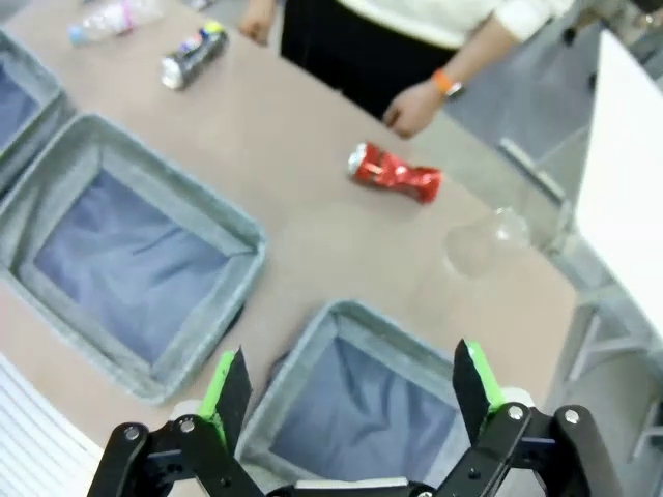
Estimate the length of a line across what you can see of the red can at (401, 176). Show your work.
Actual span ≈ 12.9 cm
Edges: (350, 156), (437, 191)
Apparent span = sqrt((437 - 350)^2 + (191 - 156)^2) = 94 px
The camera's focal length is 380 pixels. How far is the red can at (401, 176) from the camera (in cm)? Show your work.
Depth = focal length * actual span / apparent span = 380 * 12.9 / 94 = 52.1 cm
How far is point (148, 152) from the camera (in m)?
0.37
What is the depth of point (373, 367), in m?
0.45
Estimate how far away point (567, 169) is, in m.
1.87
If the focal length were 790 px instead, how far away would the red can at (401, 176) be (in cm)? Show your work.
Depth = focal length * actual span / apparent span = 790 * 12.9 / 94 = 108.4 cm
